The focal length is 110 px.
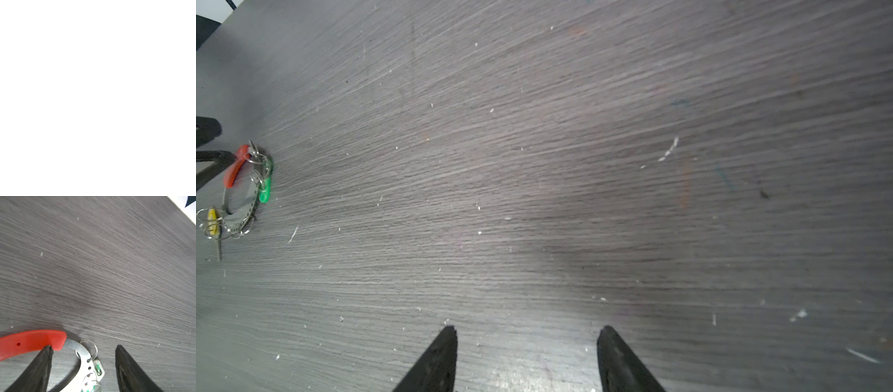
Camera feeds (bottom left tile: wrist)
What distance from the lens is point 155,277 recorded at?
18.1cm

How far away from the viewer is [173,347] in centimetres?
20.7

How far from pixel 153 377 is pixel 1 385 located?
0.20 m

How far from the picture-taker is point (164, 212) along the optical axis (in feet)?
0.62

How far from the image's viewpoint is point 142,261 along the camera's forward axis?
6.54 inches

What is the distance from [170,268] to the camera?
19.9 cm

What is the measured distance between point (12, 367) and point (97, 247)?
0.468 feet

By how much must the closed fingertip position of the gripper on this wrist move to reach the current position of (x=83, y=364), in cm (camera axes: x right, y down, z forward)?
(-0.3, 2.5, 2.7)

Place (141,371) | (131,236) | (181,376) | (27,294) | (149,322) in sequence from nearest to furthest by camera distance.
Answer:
(141,371) < (27,294) < (131,236) < (149,322) < (181,376)

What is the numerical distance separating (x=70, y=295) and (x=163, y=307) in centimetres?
15.2

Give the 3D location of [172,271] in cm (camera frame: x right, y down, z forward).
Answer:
(12.2, -3.5, 20.1)

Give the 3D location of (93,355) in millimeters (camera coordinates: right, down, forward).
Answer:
(-6, 68, 133)

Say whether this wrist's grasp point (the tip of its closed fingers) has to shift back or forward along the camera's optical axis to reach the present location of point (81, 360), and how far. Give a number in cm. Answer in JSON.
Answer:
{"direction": "forward", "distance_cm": 2.6}

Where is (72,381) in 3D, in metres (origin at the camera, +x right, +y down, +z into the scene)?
(-0.028, 0.087, 0.117)

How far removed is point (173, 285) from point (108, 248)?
0.444 ft

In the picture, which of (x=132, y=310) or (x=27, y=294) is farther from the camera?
(x=132, y=310)

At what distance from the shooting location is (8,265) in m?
0.09

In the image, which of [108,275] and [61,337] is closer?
[61,337]

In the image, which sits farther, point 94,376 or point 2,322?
point 94,376

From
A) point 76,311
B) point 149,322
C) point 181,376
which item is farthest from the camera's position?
point 181,376

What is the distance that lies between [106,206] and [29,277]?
121 mm

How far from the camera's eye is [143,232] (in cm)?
16.7

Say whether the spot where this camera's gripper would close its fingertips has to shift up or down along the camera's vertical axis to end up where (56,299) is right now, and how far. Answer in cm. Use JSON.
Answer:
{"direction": "up", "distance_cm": 4.2}

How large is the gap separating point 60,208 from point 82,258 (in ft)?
0.17

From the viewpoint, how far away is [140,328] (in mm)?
168

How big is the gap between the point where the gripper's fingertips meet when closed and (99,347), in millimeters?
45

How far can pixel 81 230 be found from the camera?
11.9 centimetres
